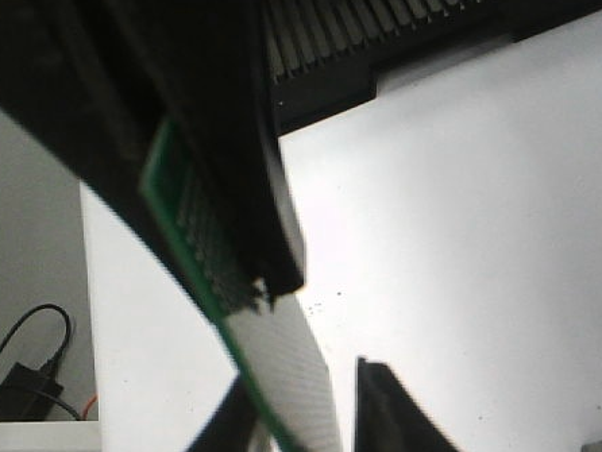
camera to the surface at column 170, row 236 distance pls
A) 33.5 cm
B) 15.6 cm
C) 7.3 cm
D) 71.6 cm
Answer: C) 7.3 cm
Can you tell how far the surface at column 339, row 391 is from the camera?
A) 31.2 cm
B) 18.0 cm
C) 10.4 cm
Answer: A) 31.2 cm
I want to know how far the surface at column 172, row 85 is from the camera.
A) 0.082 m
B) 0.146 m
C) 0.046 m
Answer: A) 0.082 m
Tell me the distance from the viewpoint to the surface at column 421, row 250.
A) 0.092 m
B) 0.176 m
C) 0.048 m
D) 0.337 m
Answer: D) 0.337 m
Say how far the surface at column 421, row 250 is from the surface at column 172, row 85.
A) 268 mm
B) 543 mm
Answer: A) 268 mm
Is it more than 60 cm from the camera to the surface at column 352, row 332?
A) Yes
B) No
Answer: B) No
